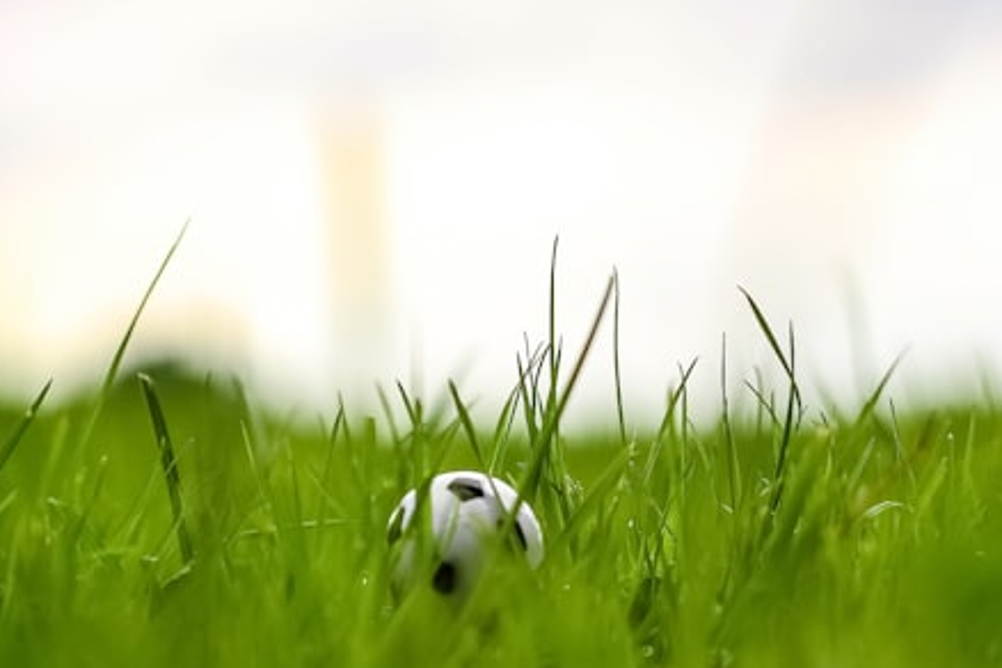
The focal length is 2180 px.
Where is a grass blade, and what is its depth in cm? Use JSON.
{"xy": [566, 392], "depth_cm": 54.3}
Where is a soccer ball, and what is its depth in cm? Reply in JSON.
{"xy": [460, 531], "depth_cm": 50.0}
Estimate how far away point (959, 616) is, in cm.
44.2
